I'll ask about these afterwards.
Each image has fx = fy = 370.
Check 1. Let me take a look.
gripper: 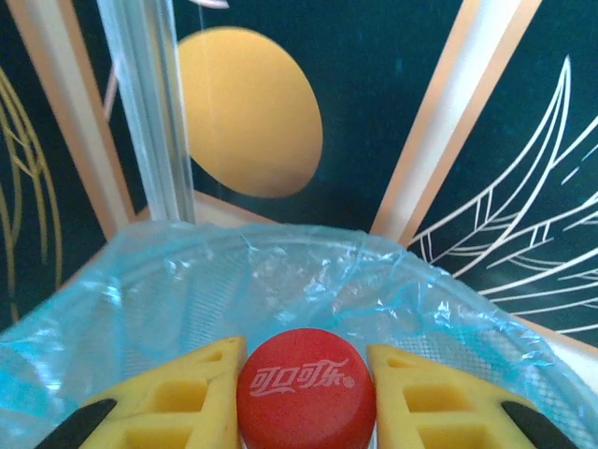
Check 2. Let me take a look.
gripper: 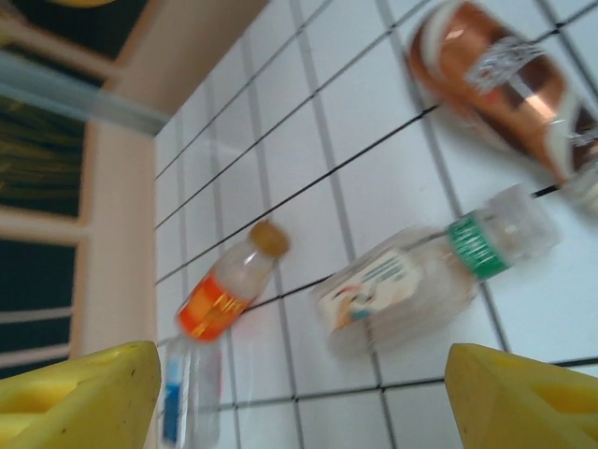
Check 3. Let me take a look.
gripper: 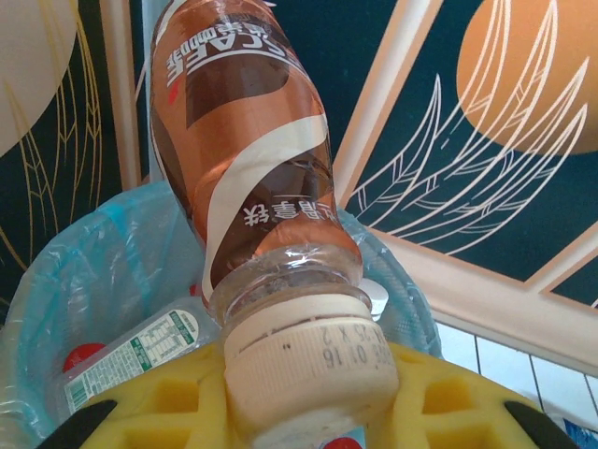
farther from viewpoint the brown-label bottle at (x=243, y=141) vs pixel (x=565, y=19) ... pixel (x=565, y=19)
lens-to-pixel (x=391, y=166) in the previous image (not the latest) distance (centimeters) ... 31.8
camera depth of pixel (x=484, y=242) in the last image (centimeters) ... 54.5
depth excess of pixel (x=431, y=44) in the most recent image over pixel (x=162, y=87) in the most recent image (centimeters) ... 27.5
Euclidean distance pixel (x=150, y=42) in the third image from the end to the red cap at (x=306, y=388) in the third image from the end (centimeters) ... 32.5
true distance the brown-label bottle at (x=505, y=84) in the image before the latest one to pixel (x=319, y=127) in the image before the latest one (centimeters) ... 20.8
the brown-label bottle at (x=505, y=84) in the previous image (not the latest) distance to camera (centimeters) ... 20.7
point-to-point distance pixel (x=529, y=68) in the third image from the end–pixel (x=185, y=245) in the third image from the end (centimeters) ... 23.9
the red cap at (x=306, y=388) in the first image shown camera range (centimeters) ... 7.5
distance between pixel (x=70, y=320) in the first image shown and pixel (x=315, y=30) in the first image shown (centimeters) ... 24.5
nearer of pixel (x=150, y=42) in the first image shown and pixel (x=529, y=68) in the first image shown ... pixel (x=529, y=68) in the first image shown
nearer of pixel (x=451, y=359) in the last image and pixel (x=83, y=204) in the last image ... pixel (x=83, y=204) in the last image
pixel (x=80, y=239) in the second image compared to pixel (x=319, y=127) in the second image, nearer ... pixel (x=319, y=127) in the second image
